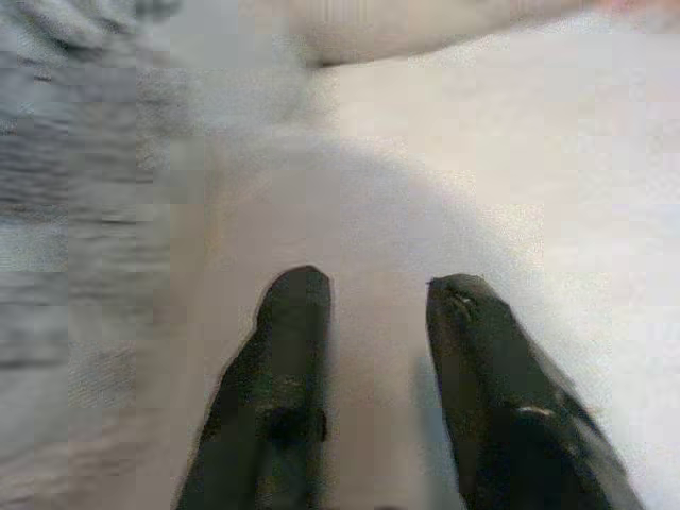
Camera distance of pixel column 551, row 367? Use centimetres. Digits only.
6.8
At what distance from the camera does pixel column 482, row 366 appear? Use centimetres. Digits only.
6.7
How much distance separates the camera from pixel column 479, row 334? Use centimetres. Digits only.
7.2
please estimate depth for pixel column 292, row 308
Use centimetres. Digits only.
7.7
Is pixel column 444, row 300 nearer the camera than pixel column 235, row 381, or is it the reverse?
pixel column 235, row 381
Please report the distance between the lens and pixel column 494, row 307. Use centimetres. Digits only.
7.8
